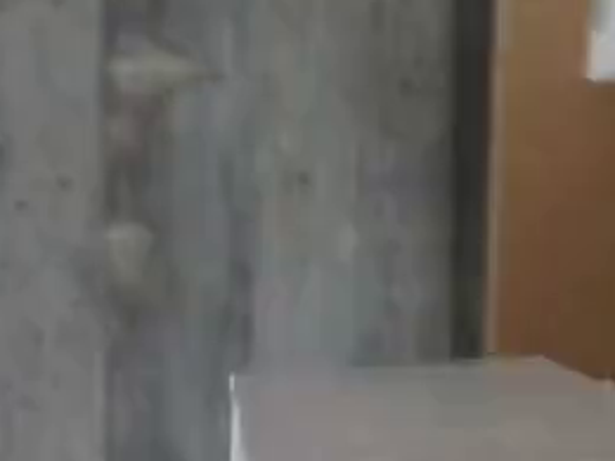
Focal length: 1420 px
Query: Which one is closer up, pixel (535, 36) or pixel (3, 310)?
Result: pixel (535, 36)
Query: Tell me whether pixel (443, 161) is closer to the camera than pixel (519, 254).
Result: no
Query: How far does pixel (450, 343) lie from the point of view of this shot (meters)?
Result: 0.391 m
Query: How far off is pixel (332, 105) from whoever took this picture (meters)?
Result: 0.385 m
